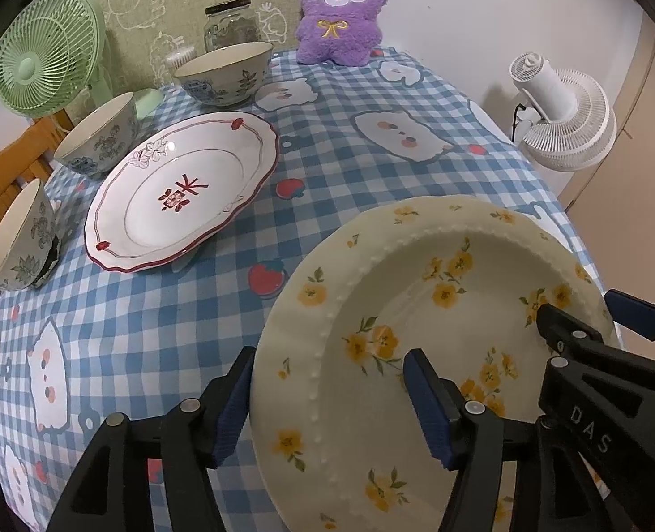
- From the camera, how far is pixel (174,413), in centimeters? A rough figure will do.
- 7 cm
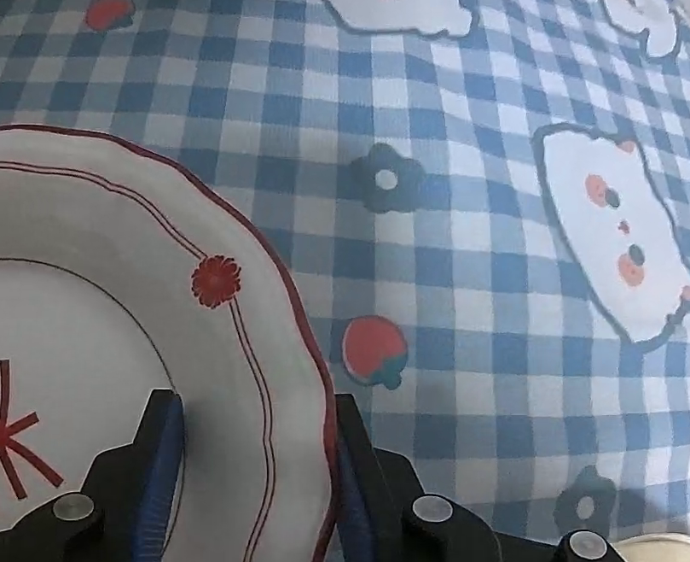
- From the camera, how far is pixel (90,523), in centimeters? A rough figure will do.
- 7 cm
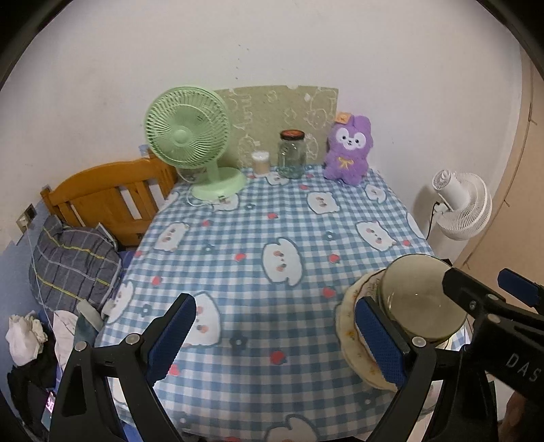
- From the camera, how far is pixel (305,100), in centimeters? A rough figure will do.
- 53 cm
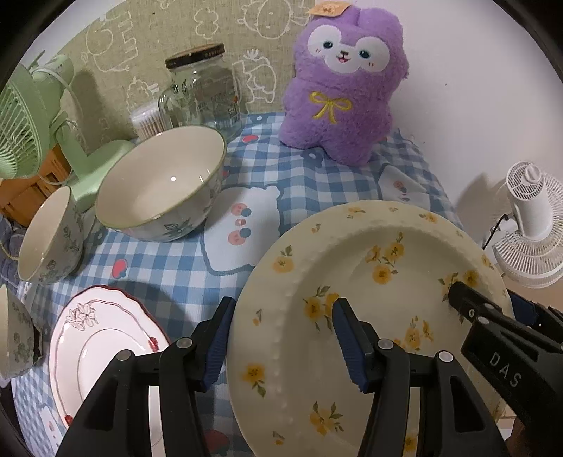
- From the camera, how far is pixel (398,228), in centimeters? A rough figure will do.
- 13 cm
